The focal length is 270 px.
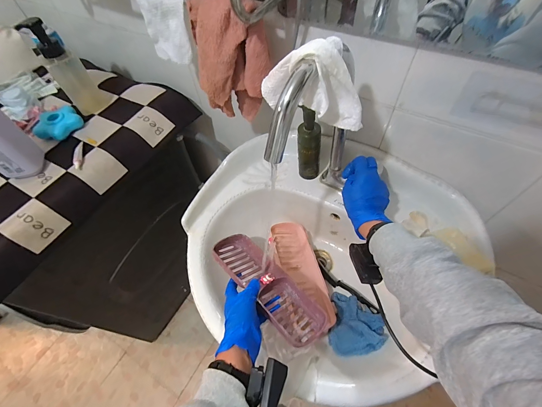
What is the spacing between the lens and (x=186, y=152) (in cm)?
83.1

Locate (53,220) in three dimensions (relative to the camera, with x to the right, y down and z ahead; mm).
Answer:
(-439, 34, 544)

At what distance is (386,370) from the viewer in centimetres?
43.5

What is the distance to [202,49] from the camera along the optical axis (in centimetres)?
43.0

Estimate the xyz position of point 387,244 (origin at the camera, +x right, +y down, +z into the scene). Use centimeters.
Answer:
(16.2, 5.7, 37.4)

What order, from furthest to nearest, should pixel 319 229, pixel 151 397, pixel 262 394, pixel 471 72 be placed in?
pixel 151 397 > pixel 319 229 > pixel 471 72 > pixel 262 394

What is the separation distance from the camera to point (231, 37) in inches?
15.94

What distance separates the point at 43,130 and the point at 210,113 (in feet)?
1.297

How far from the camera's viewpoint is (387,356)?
1.525 feet

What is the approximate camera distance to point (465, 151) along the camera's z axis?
465 mm

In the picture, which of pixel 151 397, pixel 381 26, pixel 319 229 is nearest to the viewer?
pixel 381 26

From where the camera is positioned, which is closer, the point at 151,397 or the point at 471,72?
the point at 471,72

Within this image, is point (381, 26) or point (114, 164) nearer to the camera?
point (381, 26)

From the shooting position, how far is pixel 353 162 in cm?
47.0

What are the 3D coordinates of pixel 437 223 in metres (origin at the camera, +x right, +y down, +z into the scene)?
(0.328, 0.039, 0.531)

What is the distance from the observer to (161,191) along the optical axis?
31.08 inches

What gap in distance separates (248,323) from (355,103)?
13.32 inches

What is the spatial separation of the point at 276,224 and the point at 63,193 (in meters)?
0.463

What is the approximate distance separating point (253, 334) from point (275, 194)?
0.314 m

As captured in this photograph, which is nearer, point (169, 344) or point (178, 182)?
point (178, 182)

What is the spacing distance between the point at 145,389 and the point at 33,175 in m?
0.912

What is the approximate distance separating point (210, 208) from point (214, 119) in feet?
1.061

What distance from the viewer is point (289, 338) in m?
0.429
